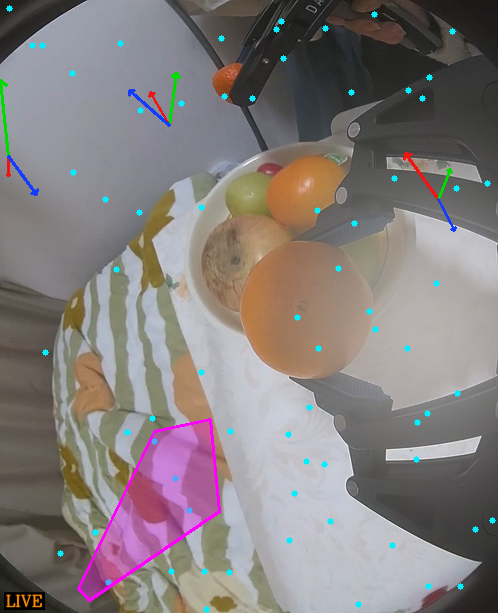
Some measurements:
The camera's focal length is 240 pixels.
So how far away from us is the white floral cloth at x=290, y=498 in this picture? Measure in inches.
About 5.5 inches.
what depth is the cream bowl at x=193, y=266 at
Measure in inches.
Around 8.4 inches.
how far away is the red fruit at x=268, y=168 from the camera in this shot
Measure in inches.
Roughly 7.9 inches from the viewpoint.
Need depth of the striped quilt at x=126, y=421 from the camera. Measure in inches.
Roughly 18.2 inches from the viewpoint.
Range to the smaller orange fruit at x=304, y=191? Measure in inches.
Approximately 4.8 inches.
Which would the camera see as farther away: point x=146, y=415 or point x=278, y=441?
Point x=146, y=415 sits farther back.
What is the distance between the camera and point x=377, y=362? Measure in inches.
About 5.7 inches from the camera.
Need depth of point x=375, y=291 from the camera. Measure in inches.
The depth is 5.4 inches.
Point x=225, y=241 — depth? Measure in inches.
Its depth is about 6.0 inches.
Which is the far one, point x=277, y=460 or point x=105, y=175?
Point x=105, y=175 is farther.
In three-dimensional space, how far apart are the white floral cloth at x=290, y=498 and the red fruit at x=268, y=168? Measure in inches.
About 11.6 inches, straight-line.
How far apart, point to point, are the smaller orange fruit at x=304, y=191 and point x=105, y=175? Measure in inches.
Somewhere around 28.1 inches.
